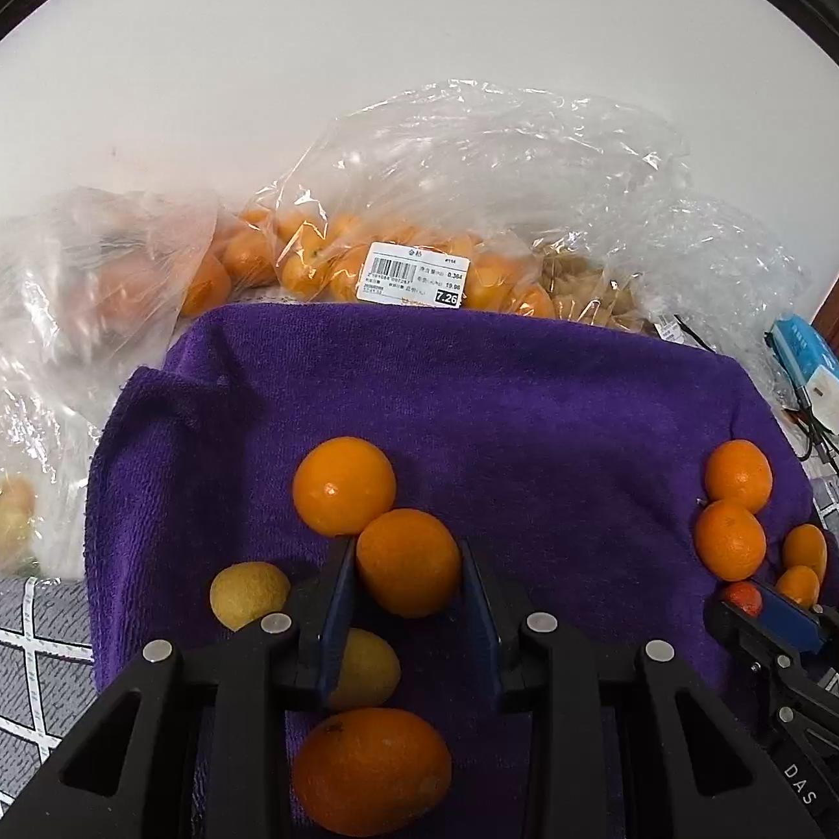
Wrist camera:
Query: Scanning this image left to right, as in English, would you reach the purple towel at (560,444) before or after the centre?
Result: After
Query: If this photo were flipped vertically, which side would the purple towel at (560,444) be on, left or right?
Result: Right
